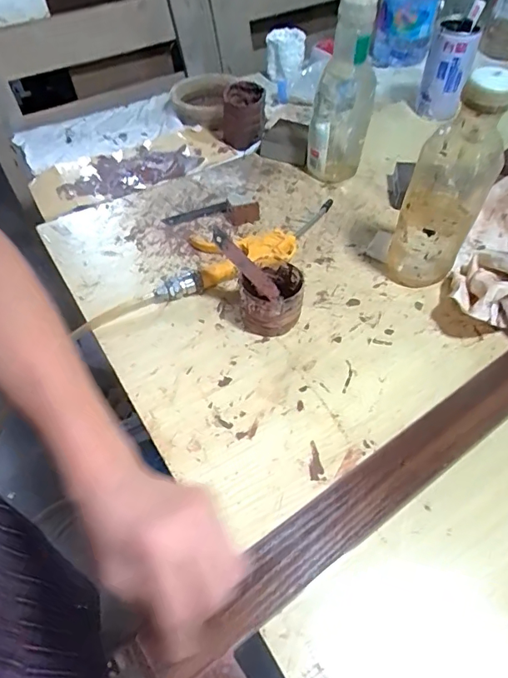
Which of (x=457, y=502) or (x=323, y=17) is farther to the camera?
(x=323, y=17)

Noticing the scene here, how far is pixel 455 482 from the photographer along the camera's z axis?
391mm

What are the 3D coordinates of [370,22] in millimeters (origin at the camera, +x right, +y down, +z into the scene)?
(130, -353, 570)

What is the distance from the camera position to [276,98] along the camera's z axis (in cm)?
87.6

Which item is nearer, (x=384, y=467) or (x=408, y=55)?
(x=384, y=467)

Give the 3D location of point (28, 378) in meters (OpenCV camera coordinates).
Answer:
(-0.158, 0.028, 0.333)

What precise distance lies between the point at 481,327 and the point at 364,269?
141mm

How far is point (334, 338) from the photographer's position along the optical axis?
50.1 centimetres

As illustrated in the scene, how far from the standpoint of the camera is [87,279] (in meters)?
0.561

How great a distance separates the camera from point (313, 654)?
316 millimetres

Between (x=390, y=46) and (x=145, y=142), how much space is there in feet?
1.561

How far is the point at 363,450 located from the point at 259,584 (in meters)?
0.147

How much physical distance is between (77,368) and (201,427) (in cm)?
12.5

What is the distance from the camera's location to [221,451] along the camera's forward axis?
1.370 ft

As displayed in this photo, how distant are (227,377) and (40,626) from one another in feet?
1.079

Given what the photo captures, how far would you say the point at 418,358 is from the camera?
0.485 metres

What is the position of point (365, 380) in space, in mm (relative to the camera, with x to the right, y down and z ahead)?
(107, 40, 466)

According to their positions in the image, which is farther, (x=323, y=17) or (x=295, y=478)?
(x=323, y=17)

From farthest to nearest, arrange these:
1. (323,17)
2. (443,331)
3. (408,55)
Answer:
(323,17) > (408,55) > (443,331)

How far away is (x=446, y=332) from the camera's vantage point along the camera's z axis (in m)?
0.516

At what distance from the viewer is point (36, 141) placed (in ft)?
2.591

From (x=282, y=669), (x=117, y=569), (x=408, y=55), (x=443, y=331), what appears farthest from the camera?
(x=408, y=55)

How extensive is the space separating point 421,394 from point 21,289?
0.357 m
